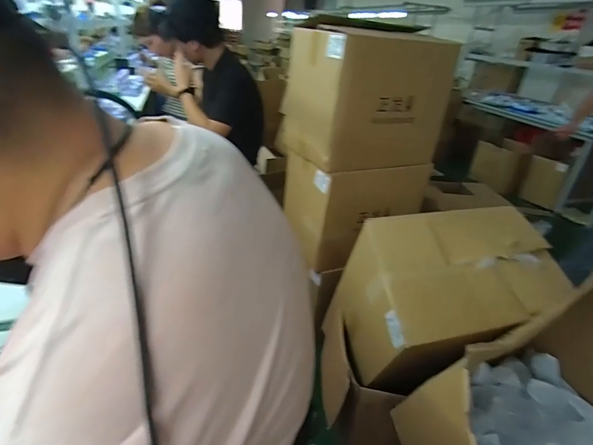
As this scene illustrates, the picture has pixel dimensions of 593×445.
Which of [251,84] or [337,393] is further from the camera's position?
[251,84]

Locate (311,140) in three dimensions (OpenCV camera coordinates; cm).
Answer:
(5.4, -29.7, 125.7)

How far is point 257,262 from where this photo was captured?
310 mm

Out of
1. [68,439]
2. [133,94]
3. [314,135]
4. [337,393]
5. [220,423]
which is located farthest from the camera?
[133,94]

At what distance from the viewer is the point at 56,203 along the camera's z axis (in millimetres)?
272

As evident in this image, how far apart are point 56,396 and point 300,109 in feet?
4.005

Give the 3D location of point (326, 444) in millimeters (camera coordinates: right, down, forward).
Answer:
(103, 763, 1195)

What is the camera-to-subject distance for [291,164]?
1.462 meters

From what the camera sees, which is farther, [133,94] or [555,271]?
[133,94]

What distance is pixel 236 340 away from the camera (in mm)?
266

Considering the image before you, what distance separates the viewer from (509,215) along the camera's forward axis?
3.415ft

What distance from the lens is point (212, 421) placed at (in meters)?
0.247

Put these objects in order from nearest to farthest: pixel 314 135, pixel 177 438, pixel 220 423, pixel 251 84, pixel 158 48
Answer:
pixel 177 438, pixel 220 423, pixel 314 135, pixel 251 84, pixel 158 48

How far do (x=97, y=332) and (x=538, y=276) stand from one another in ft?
3.310

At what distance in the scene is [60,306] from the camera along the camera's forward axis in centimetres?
22.0

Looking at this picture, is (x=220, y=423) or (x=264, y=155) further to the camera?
(x=264, y=155)

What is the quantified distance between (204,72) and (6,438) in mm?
1770

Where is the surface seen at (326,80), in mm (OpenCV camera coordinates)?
(96, -457, 1117)

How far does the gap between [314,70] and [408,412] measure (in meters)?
1.026

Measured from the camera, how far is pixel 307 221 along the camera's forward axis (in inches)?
53.75

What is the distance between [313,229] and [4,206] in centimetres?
110.6

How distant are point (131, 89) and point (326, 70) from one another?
1.737m

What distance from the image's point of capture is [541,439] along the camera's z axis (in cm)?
68.0
